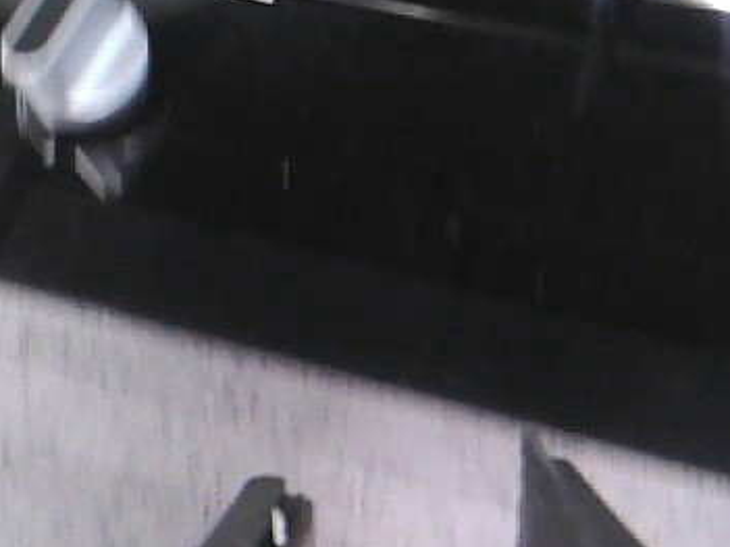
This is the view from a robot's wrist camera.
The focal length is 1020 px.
(1) the depth at the spot at pixel (302, 173)?
Solution: The spot at pixel (302, 173) sits about 0.310m away.
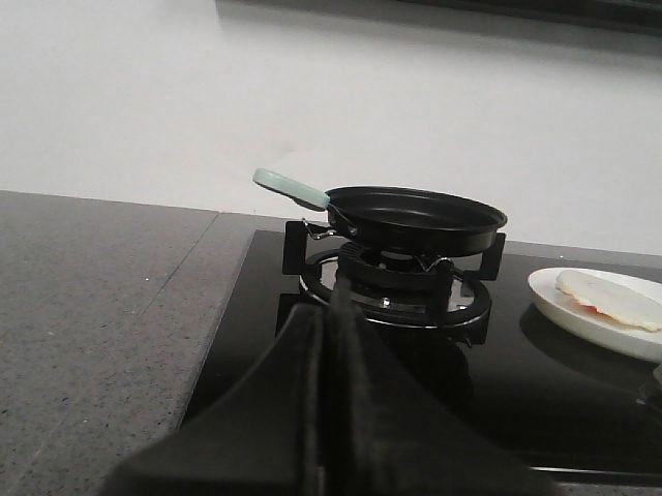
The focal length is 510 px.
(2) the depth at the spot at pixel (414, 223)?
Solution: The spot at pixel (414, 223) sits about 0.503m away.
